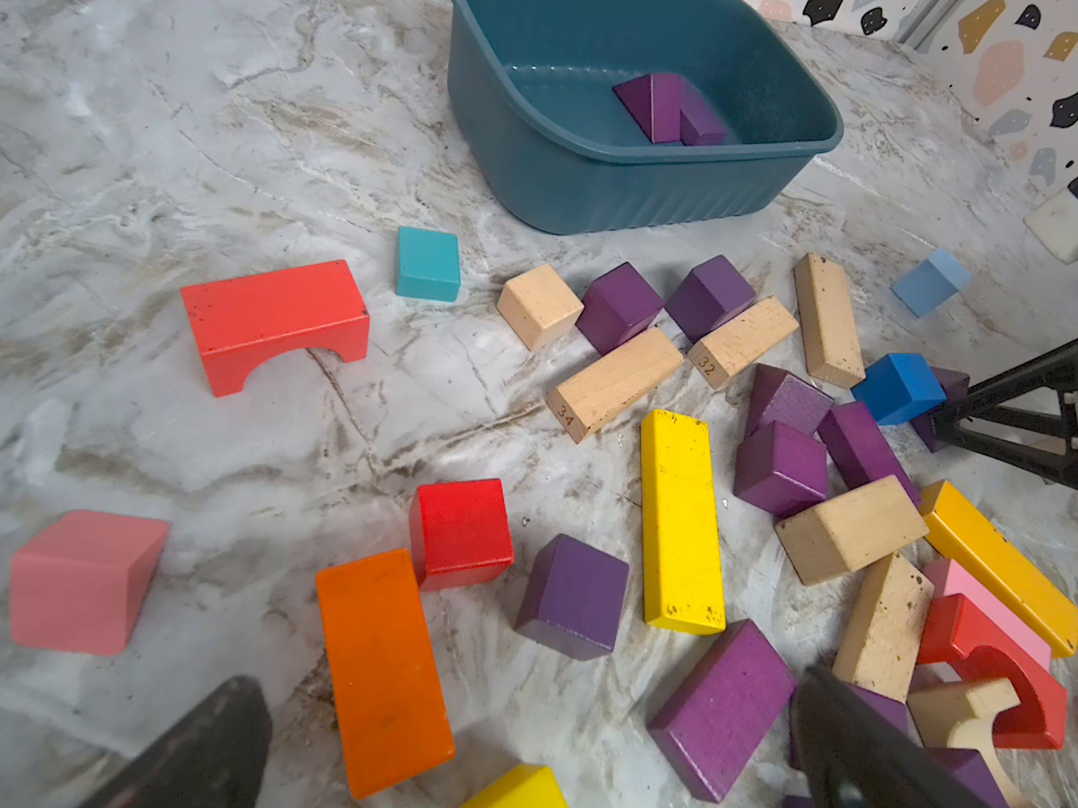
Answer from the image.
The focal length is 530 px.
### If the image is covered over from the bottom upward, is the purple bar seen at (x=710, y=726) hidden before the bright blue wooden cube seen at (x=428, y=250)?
yes

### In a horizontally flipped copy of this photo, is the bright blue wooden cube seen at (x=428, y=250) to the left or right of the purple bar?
right

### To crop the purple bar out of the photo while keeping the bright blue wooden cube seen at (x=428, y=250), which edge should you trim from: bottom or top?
bottom

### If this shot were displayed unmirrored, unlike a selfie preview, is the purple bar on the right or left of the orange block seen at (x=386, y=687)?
right

